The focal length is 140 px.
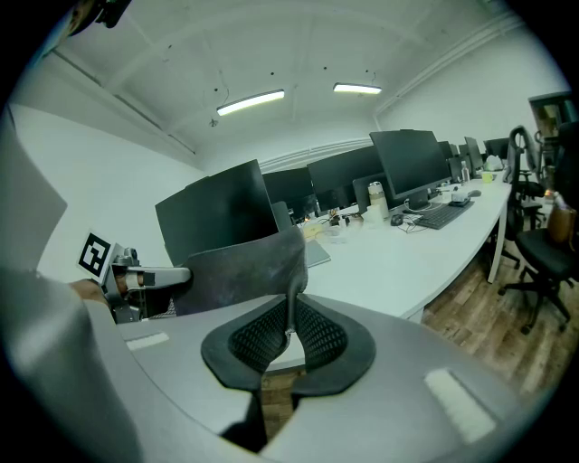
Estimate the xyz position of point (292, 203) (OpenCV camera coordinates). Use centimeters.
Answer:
(1.4, -18.7, 97.9)

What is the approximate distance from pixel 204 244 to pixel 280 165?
10.837 ft

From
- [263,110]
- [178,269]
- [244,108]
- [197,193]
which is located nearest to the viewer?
[178,269]

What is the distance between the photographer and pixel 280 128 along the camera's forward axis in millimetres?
3117

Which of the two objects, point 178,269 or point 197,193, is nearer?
point 178,269

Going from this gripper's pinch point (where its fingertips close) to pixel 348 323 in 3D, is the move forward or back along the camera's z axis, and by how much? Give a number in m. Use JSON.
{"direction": "back", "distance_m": 0.043}

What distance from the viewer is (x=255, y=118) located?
9.493ft

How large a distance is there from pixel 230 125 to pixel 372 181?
12.335 ft

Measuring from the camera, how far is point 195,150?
10.126 ft

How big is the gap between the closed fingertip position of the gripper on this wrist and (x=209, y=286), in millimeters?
124

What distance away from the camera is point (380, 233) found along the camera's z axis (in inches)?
20.58

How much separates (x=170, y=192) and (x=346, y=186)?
2.727 metres

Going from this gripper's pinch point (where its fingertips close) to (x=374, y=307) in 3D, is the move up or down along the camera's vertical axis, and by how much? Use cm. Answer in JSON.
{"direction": "down", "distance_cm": 9.8}

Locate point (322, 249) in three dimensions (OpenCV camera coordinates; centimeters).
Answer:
(12.8, 8.3, 54.0)

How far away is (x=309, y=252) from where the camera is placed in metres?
0.549

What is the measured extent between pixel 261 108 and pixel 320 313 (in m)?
3.929

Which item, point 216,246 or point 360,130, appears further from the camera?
point 360,130

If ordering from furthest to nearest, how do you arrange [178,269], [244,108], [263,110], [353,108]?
[353,108] → [263,110] → [244,108] → [178,269]

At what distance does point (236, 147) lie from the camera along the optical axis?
315.2cm

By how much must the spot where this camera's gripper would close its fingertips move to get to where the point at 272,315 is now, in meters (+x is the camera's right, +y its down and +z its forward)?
(-0.006, 0.009, -0.020)

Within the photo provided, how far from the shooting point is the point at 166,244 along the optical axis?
503 mm

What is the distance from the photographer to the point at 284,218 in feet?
2.317

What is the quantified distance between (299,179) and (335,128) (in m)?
3.411

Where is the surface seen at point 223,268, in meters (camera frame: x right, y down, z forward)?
(-0.095, 0.055, 0.175)

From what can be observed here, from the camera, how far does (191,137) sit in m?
2.629

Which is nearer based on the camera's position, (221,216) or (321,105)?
(221,216)

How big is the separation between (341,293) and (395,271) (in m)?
0.149
